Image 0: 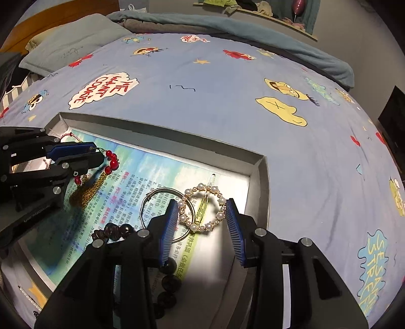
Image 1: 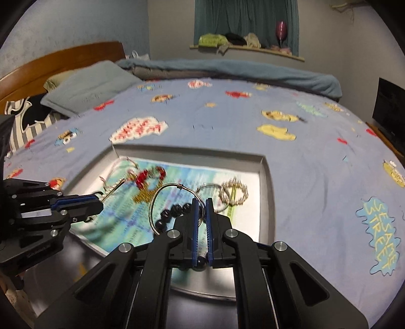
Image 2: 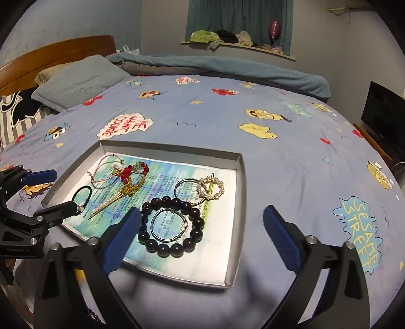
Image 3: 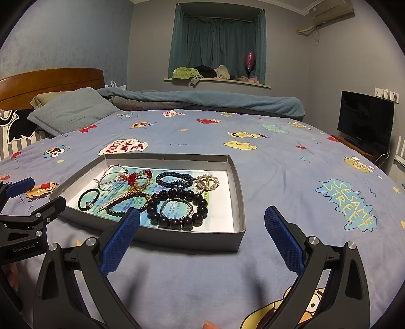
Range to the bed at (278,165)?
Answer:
34.1cm
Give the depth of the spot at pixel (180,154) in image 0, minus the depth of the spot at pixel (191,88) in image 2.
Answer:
-53.5cm
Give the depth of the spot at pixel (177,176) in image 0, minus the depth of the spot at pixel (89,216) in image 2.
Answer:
-3.3cm
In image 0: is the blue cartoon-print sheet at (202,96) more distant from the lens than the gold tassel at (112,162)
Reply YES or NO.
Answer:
YES
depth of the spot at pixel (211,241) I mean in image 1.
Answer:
7.7cm
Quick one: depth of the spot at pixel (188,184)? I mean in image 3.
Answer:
27.0cm
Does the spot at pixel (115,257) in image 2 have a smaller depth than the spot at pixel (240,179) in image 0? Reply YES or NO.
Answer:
YES
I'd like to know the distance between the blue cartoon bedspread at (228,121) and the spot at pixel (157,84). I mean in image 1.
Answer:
69.8cm
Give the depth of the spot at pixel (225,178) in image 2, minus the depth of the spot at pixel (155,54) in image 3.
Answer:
-164.8cm
